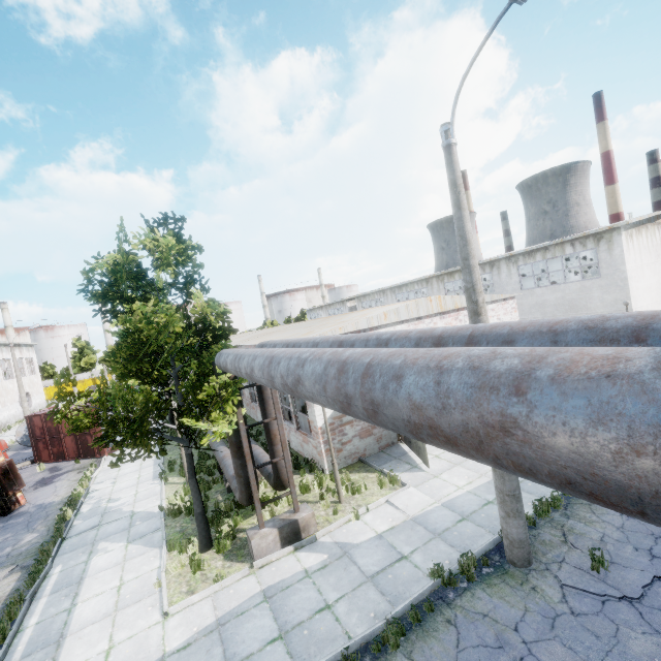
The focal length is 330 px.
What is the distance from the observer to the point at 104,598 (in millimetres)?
8023

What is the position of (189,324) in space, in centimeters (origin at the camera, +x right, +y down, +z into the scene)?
(-375, -15, 879)

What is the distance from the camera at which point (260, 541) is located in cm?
832

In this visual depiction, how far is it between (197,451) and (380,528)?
1215 cm

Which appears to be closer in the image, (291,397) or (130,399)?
(130,399)

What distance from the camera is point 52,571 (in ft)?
31.1

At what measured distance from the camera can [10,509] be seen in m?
13.8

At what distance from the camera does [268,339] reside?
18016mm

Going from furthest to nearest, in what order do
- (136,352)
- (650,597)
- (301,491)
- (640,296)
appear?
(640,296) → (301,491) → (136,352) → (650,597)

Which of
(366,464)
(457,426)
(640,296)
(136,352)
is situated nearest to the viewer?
(457,426)

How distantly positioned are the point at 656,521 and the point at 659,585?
7.86 m

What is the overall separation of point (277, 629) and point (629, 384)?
7.95m

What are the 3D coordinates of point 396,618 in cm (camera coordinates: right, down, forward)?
(114, 500, 575)

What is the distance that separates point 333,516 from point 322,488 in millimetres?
1653

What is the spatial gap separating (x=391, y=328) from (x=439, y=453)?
5.13 meters

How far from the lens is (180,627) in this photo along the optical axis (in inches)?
268

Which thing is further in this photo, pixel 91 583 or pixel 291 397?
pixel 291 397

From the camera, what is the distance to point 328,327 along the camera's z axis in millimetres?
13750

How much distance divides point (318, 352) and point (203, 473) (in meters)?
13.6

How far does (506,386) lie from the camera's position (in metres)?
1.34

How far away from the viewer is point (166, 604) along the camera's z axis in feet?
23.9

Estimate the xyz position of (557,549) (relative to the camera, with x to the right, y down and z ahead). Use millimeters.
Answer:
(4772, 4620, 6957)

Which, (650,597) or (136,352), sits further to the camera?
(136,352)
